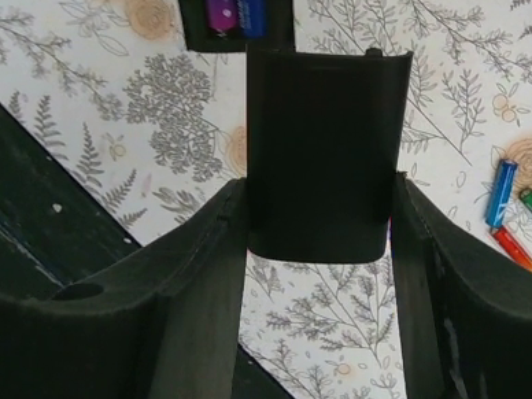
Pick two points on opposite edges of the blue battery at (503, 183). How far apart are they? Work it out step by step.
Real size ≈ 4.4 cm
Opposite edges: (492, 227), (509, 160)
Size in the image = √((509 - 492)² + (227 - 160)²) = 69 px
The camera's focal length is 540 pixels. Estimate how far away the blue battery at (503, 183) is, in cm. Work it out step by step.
Depth = focal length × real size / size in the image = 540 × 4.4 / 69 = 34.4 cm
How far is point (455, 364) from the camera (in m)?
0.080
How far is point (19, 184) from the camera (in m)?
0.361
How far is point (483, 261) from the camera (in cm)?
8.9
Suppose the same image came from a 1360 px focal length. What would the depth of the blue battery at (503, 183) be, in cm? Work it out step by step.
Depth = focal length × real size / size in the image = 1360 × 4.4 / 69 = 86.7 cm
